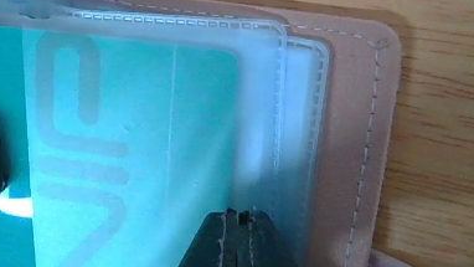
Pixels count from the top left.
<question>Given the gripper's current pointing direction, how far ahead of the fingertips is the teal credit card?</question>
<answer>1.1 cm</answer>
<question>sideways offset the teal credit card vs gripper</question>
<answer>Left 2.4 cm</answer>
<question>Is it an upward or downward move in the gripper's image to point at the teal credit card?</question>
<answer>Up</answer>
